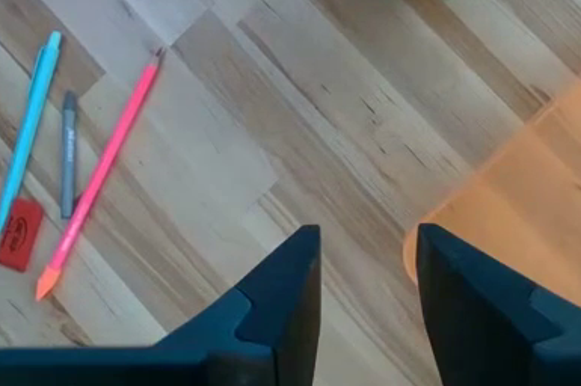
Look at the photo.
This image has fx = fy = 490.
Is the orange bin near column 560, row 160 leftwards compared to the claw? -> no
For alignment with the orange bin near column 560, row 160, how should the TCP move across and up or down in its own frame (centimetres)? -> The alignment correction needed for the orange bin near column 560, row 160 in gripper coordinates is 13.6 cm to the right and 5.3 cm down.
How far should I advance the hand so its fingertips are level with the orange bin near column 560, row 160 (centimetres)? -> To be level with the orange bin near column 560, row 160, the gripper must still advance 19.3 cm.
